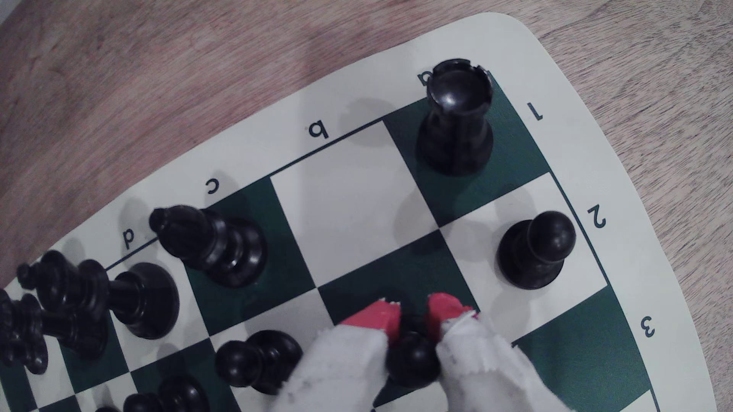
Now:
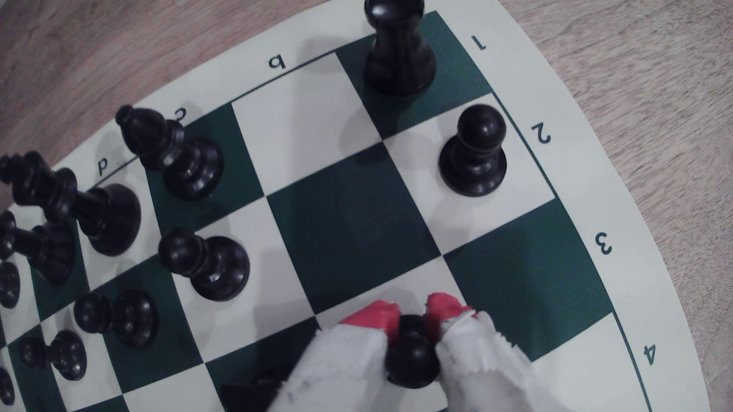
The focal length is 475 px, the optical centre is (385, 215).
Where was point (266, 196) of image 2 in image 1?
[317, 287]
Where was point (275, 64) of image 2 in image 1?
[316, 132]
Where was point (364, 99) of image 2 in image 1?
[418, 179]
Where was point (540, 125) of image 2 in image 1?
[596, 207]
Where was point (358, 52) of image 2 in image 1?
[409, 123]
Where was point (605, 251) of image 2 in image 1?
[648, 334]
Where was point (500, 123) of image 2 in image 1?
[571, 232]
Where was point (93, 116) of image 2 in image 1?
[111, 177]
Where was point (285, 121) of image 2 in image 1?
[333, 202]
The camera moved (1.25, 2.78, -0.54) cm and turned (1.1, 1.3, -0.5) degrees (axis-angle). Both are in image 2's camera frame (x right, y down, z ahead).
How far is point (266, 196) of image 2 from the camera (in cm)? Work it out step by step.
Same point in image 1: (317, 287)
Lens distortion: small
Without the rotation = (317, 287) rotated by (-1.1, -1.3, 0.5) degrees = (305, 296)
Disparity in y = 296 - 196 = 100 px
Pixels from centre = 296 - 215 = 81 px
Depth = (focal length * move down - pixels from centre * move ahead) / disparity = (475 * 2.78 - 81 * (-0.54)) / 100 = (1320.5 - (-43.74)) / 100 = 1364.24 / 100 = 13.6 cm
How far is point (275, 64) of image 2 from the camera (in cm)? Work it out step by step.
Same point in image 1: (316, 132)
Lens distortion: too large to triangulate
Depth ~ 14.6 cm
